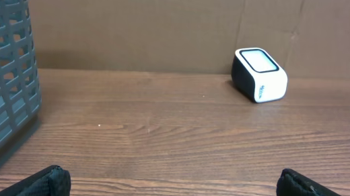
Question: what sideways move puts the gripper in line with the white scanner @ (260,74) in inches?
Answer: 7.5 right

Question: The white scanner @ (260,74) — how far ahead of the fingertips along the approach axis in inches?
Answer: 14.8

